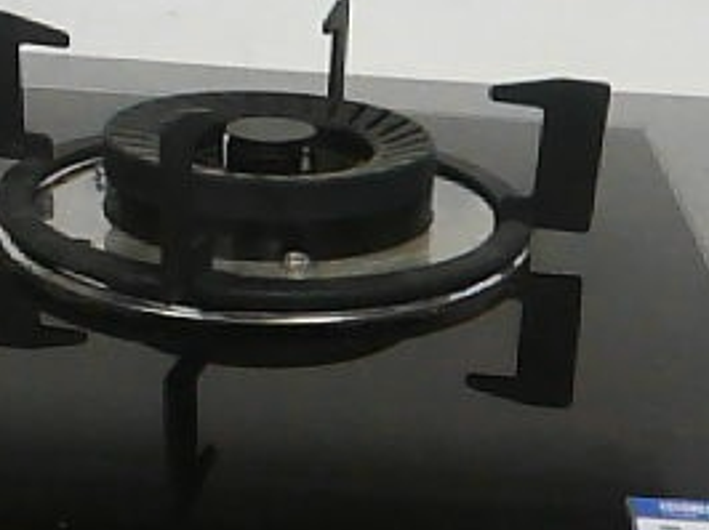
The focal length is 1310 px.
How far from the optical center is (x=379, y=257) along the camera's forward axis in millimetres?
404

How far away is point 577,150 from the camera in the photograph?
1.363 ft

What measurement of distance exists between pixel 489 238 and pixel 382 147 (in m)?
0.05

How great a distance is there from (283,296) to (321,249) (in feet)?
0.12

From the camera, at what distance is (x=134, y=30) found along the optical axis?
706mm

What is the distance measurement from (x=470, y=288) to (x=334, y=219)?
0.151ft

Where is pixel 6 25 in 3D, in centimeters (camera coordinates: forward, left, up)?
(44.7, 11.4, 7.8)

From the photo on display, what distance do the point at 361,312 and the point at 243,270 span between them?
39 mm

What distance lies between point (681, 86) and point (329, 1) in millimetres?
190

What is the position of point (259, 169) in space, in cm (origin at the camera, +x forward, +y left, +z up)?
(42.2, 3.0, 3.0)

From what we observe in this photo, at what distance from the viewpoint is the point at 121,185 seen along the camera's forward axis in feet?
1.34

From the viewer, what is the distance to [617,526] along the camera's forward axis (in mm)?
278

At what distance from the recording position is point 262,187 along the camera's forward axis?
390 millimetres

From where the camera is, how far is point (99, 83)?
650 mm

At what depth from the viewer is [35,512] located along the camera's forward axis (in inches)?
10.80

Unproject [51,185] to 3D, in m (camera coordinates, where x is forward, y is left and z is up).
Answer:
(0.448, 0.101, 0.026)

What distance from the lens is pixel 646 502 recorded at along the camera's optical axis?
0.944ft
